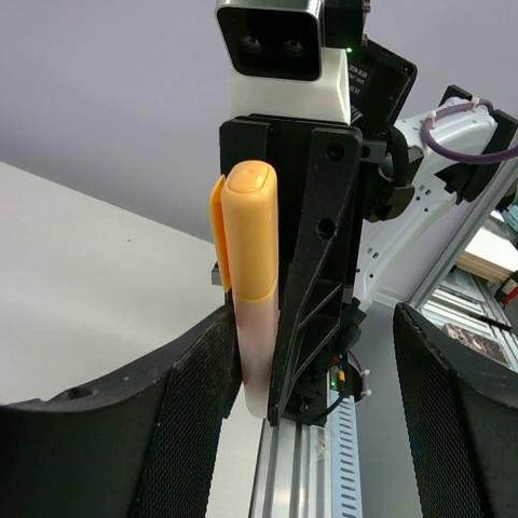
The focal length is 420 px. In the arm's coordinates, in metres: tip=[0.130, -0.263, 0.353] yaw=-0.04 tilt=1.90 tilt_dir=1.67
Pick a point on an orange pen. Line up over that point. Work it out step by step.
Orange pen: at (243, 205)
Going straight down, the gripper lands at: (279, 378)
Gap right in the picture ≈ -0.033 m
Gap up in the picture ≈ -0.013 m (measured parallel to the ground, though from here the point appears above the landing spot)
Picture right, in the arm's axes = (cos(yaw), sin(yaw)) = (cos(-0.04), sin(-0.04)) = (0.999, -0.040)
Picture up, in the arm's axes = (-sin(yaw), cos(yaw)) = (0.040, 0.999)
Move = gap right × picture right + gap up × picture up = -0.033 × (0.999, -0.040) + (-0.013) × (0.040, 0.999) = (-0.033, -0.012) m
Target = tip + move = (0.130, -0.263) + (-0.033, -0.012) = (0.097, -0.275) m
Length of the move = √((-0.033)² + (-0.012)²) = 0.035 m
Lined up to begin with (within 0.02 m)? 0.035 ≥ 0.02, so no
